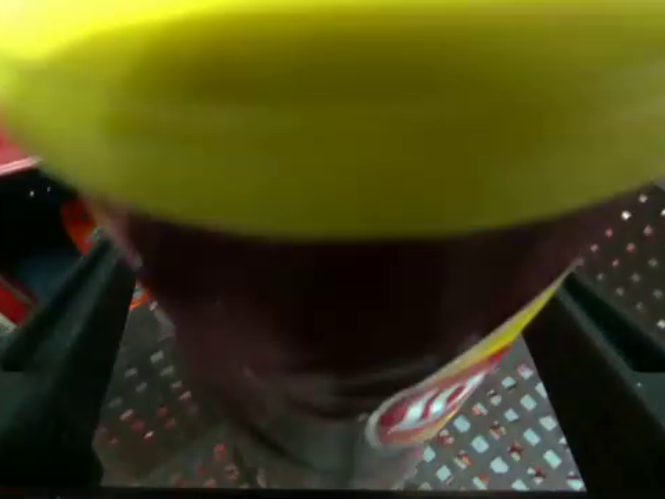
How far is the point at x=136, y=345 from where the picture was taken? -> Approximately 8.1 inches.
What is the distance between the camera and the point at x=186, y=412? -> Approximately 8.6 inches.
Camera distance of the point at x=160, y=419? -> Approximately 8.4 inches.
